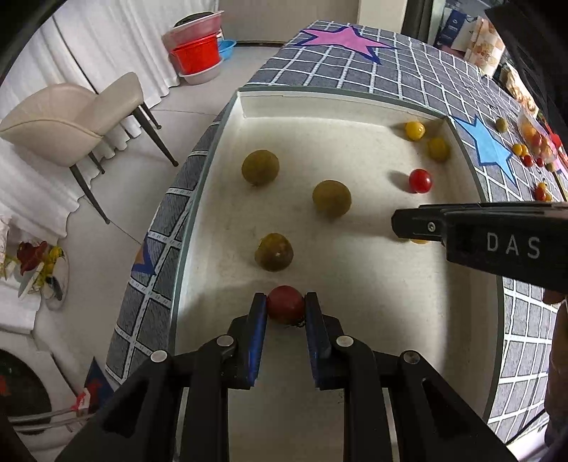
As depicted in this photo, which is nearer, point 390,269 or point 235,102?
point 390,269

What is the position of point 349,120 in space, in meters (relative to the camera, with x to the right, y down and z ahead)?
(0.061, -0.118, 0.183)

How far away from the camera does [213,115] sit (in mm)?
989

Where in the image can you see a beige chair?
(71, 117)

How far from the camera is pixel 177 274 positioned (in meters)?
0.11

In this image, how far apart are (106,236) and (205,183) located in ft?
3.45

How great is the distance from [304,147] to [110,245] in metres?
1.03

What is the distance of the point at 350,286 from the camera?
0.433ft

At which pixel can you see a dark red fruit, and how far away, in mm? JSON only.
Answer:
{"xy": [285, 303], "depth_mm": 112}

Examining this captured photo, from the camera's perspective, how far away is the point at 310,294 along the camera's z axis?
4.59 inches

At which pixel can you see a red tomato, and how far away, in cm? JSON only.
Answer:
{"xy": [420, 180], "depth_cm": 14.0}

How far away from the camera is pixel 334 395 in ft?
0.36

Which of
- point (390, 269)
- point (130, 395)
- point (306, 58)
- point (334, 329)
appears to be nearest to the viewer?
point (130, 395)

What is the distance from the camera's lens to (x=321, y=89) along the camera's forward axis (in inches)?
6.27

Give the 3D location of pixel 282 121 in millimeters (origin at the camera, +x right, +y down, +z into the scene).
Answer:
(-4, -115, 186)

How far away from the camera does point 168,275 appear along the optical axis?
14.3 centimetres

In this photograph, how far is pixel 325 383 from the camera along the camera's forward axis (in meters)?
0.07

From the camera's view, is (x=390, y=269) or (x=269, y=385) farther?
(x=390, y=269)

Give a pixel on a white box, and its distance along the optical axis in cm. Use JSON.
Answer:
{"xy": [319, 106], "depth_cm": 17.4}

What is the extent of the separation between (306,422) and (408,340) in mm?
84

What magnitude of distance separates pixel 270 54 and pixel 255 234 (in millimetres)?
1826
